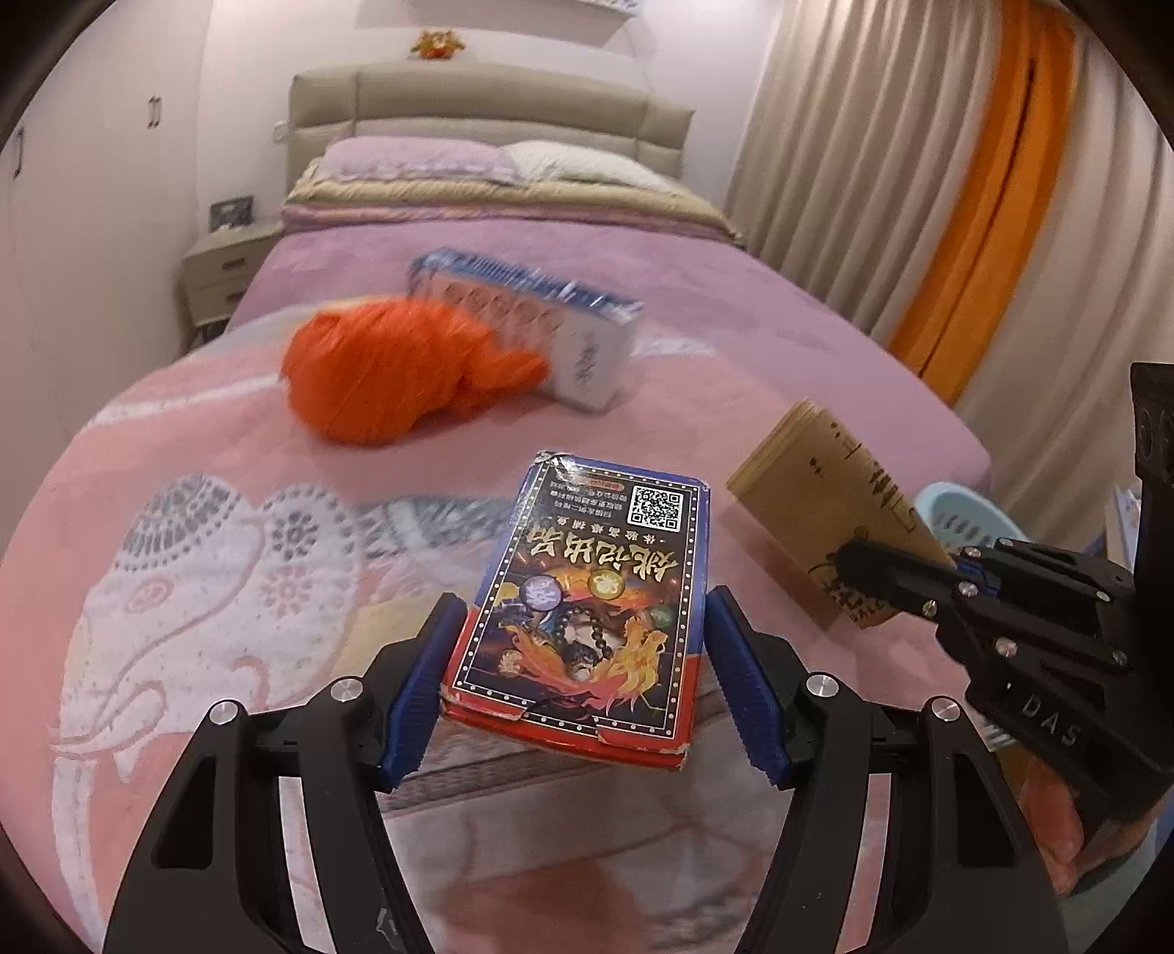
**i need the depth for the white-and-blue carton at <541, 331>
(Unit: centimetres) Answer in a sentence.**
The range from the camera to the white-and-blue carton at <541, 331> is 22.4 cm.

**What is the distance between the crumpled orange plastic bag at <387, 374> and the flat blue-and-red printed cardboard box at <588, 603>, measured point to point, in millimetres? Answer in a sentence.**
Measured in 3D, the distance from the crumpled orange plastic bag at <387, 374> to the flat blue-and-red printed cardboard box at <588, 603> is 133 mm.

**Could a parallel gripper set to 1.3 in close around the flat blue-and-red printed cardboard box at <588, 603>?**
No

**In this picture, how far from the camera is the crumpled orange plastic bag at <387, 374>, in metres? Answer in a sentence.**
The crumpled orange plastic bag at <387, 374> is at a depth of 0.176 m.

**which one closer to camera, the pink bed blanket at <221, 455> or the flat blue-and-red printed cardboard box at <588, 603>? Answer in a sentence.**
Between the flat blue-and-red printed cardboard box at <588, 603> and the pink bed blanket at <221, 455>, the nearer to the camera turns out to be the flat blue-and-red printed cardboard box.

